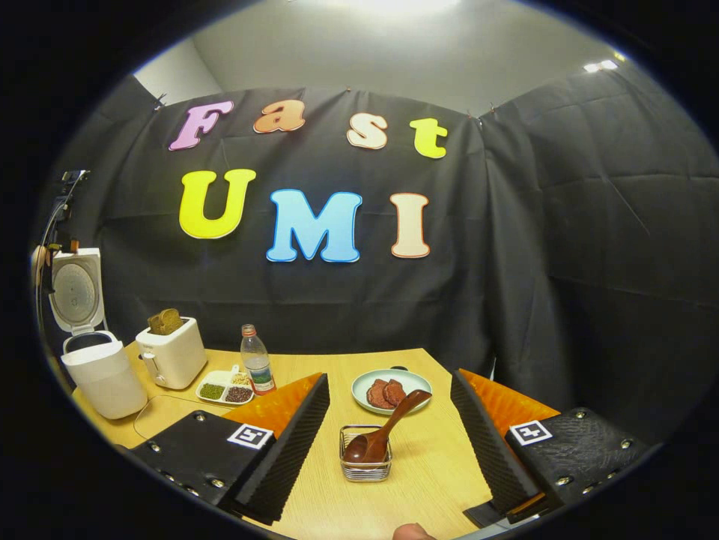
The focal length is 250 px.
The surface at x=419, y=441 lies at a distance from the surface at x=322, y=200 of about 35 in.
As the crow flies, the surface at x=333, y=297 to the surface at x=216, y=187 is 27 in.
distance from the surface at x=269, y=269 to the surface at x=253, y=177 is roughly 16 in
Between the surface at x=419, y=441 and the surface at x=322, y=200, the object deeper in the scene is the surface at x=322, y=200.
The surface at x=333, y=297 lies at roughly 35 in from the camera.
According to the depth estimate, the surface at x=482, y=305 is 36 in from the camera.
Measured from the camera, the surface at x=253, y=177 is 32 in away.
